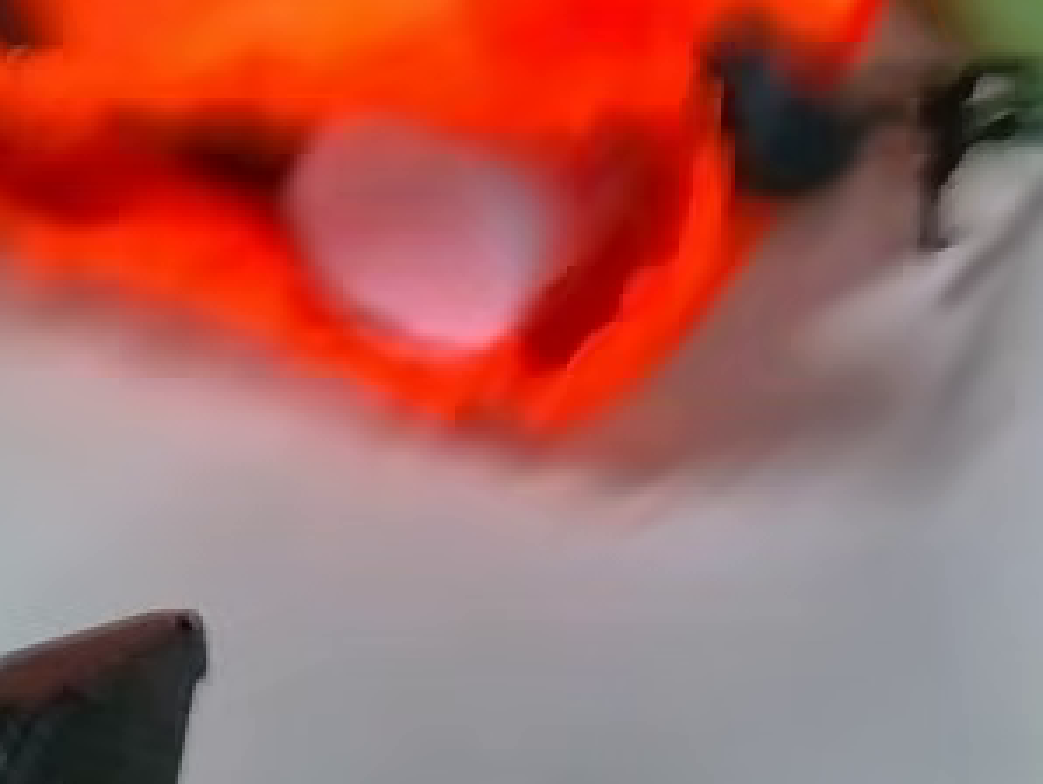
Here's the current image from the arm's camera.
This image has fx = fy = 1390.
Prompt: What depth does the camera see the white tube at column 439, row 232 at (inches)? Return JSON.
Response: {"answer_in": 5.9}

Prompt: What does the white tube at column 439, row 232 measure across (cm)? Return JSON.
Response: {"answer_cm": 2.2}

